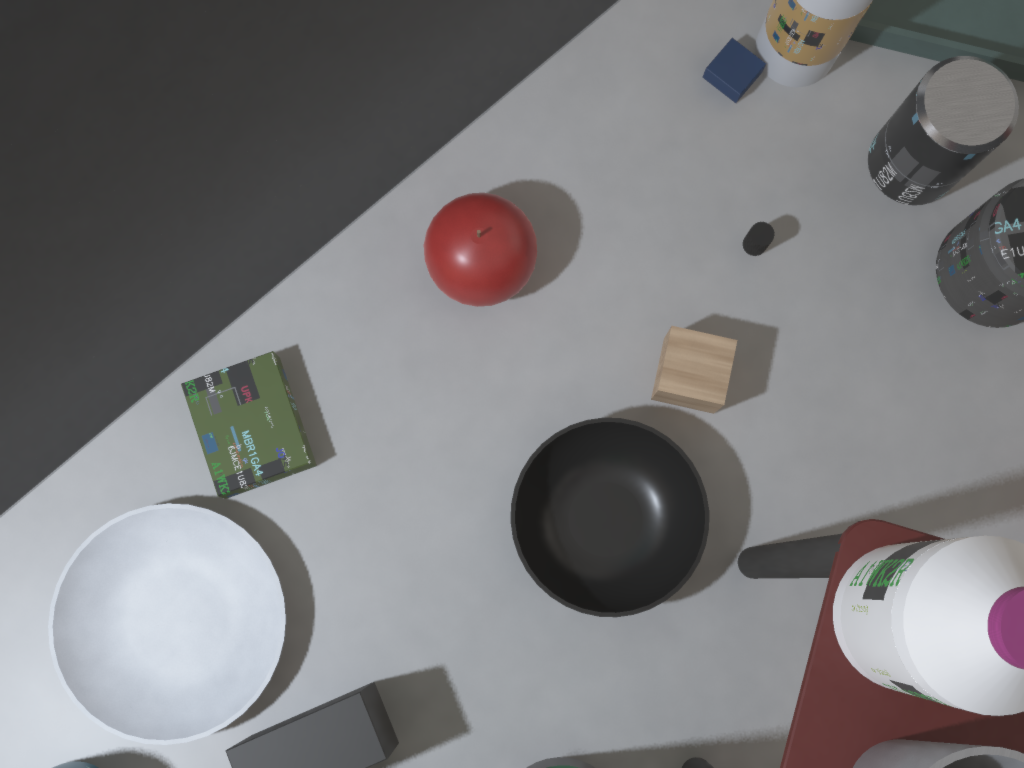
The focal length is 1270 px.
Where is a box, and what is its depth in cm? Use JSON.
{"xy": [324, 736], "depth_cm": 79.4}
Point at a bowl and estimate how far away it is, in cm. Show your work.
Position in the image: (609, 517)
Edges: (609, 418), (609, 616)
Size in the image = 616 - 418 = 198 px
Actual size ≈ 13.3 cm
Distance = focal length × actual size / size in the image = 1270 × 13.3 / 198 = 85.3 cm
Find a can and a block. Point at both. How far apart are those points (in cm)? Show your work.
Can: at (943, 130), depth ≈ 81.2 cm
Block: at (694, 370), depth ≈ 86.6 cm
Offset in the image plane ≈ 21.5 cm
Depth offset = 86.6 - 81.2 = 5.4 cm
Straight-line distance = √(offset in the image plane² + depth offset²) = √(21.5² + 5.4²) = 22.2 cm
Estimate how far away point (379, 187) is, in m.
1.503
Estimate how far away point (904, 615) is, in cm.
49.8
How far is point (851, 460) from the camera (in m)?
0.902
